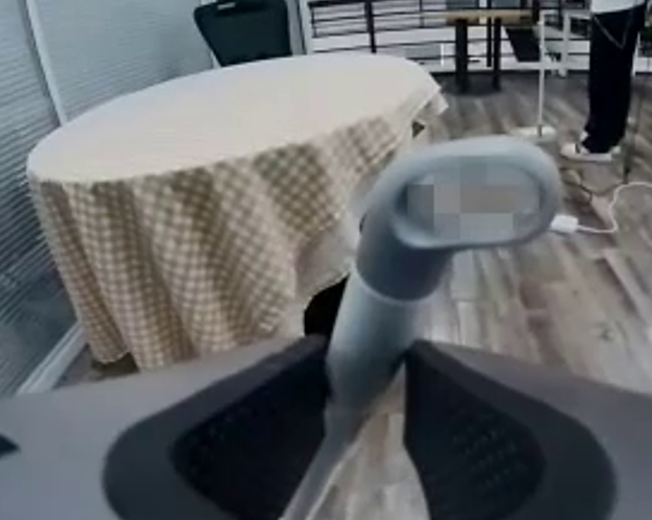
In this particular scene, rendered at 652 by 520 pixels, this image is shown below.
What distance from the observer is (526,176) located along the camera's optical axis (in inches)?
2.70

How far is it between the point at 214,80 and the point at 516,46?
4018mm

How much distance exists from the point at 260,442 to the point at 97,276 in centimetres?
60.1

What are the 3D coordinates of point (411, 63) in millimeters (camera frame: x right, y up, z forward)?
(219, 507, 830)

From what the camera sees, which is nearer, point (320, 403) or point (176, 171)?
point (320, 403)

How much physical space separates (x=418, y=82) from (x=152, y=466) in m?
0.73

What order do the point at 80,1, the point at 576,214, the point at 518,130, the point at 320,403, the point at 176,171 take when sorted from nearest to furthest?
the point at 320,403 < the point at 176,171 < the point at 80,1 < the point at 576,214 < the point at 518,130

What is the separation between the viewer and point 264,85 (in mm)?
822

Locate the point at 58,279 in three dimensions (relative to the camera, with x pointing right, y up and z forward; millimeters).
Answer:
(-914, -107, 1147)

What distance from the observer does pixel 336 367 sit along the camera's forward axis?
11.3 cm

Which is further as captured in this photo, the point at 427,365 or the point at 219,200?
the point at 219,200

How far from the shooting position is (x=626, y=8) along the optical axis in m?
1.03

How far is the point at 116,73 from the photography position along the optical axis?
122.0cm

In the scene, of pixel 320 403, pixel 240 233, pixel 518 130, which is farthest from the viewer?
pixel 518 130

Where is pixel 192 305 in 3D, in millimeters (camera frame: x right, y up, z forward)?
(-208, -76, 576)

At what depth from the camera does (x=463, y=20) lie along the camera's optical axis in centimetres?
250.3

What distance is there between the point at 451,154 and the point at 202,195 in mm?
462

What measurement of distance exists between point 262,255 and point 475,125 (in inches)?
88.55

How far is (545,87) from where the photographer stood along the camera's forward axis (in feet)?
9.05

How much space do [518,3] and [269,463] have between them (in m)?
4.44

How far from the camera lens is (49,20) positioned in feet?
2.87

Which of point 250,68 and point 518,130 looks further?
point 518,130

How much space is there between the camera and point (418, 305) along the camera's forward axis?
3.82 inches
